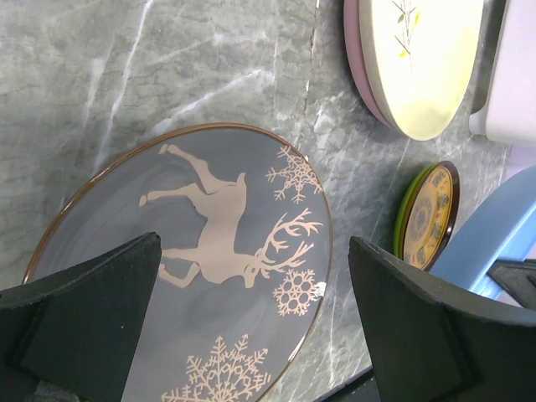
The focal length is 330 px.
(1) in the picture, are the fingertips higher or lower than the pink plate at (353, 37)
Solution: Lower
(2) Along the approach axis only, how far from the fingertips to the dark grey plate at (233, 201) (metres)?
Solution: 0.055
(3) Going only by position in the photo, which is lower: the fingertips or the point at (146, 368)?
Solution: The point at (146, 368)
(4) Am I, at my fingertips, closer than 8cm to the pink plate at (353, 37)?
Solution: Nope
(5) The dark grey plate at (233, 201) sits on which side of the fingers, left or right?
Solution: left
